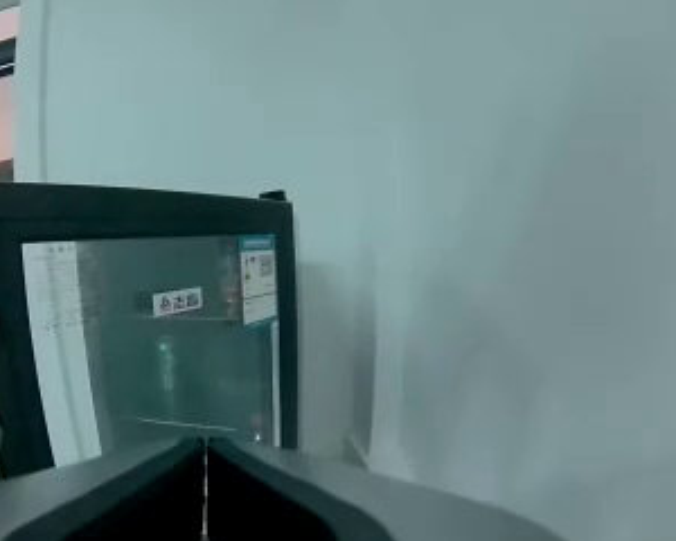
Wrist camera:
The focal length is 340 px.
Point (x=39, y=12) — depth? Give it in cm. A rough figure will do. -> Roughly 63cm from the viewpoint.
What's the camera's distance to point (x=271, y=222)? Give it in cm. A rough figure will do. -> 41cm.
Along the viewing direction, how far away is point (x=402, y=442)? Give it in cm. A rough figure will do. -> Looks like 88cm.
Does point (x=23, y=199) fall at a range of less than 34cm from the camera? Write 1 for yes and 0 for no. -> 1
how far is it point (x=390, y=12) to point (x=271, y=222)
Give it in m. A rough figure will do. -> The distance is about 0.71m.
